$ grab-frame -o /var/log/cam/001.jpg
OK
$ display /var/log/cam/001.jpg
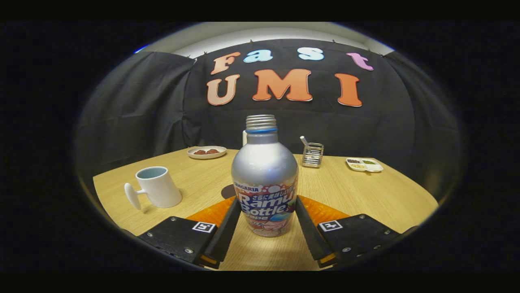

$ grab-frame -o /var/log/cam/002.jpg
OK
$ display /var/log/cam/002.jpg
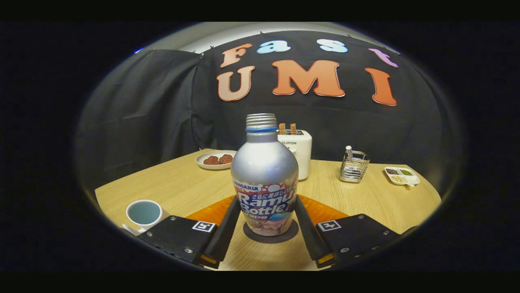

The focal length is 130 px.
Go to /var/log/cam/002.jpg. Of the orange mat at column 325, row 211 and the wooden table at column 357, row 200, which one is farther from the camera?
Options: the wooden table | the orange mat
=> the wooden table
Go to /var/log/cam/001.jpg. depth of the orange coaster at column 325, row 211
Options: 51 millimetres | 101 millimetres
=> 101 millimetres
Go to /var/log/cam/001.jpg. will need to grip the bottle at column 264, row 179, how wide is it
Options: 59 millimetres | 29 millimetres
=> 59 millimetres
